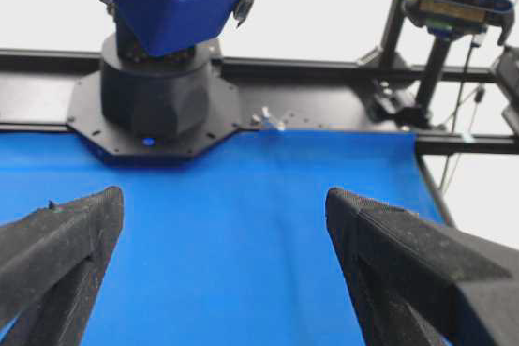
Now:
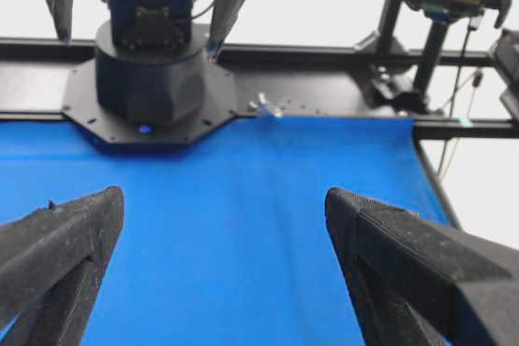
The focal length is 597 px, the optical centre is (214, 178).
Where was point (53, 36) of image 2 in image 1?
[59, 48]
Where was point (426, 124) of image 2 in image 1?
[428, 139]
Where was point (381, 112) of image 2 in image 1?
[384, 126]
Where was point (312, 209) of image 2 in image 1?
[314, 223]
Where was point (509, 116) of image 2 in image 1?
[510, 132]
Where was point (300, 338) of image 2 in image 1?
out of view
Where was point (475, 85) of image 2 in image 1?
[477, 101]
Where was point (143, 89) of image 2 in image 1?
[148, 102]
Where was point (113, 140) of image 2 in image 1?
[117, 152]
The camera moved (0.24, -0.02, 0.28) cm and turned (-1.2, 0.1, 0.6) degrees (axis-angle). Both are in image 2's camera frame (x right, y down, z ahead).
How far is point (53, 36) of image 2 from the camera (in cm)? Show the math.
Match in image 1: (59, 48)
Lens distortion: small
Corrected for the turn = (59, 48) rotated by (1.2, -0.1, -0.6) degrees = (56, 36)
Disparity in x = 56 - 53 = 3 px, too small to triangulate
Estimated depth ~ 83.5 cm
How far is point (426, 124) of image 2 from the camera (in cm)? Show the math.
Match in image 1: (428, 139)
Lens distortion: small
Corrected for the turn = (428, 139) rotated by (1.2, -0.1, -0.6) degrees = (427, 124)
Disparity in x = 427 - 426 = 1 px, too small to triangulate
Estimated depth ~ 72.2 cm
